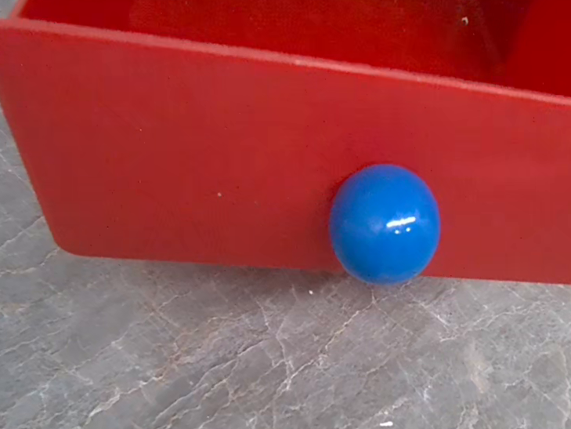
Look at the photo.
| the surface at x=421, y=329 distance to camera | 0.250m |
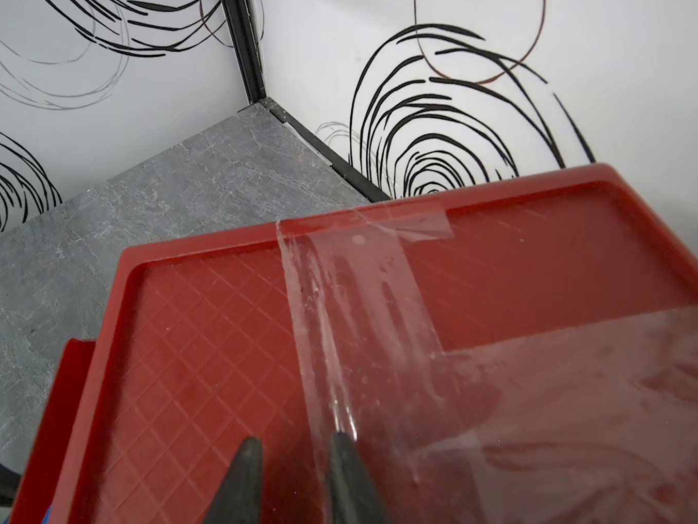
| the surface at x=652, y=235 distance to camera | 0.129m |
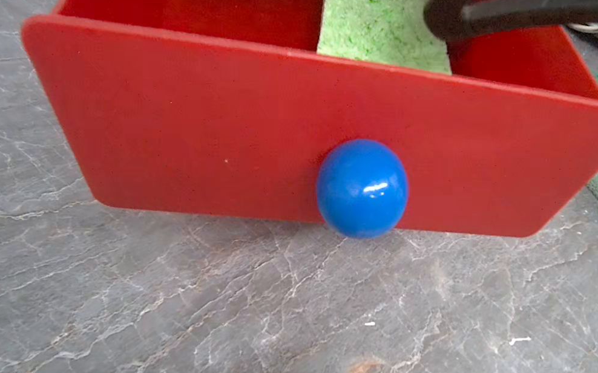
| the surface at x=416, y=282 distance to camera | 0.238m |
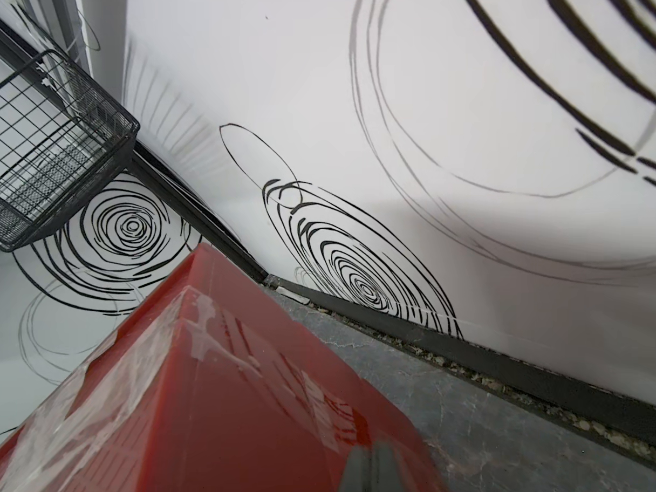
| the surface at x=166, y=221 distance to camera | 0.784m |
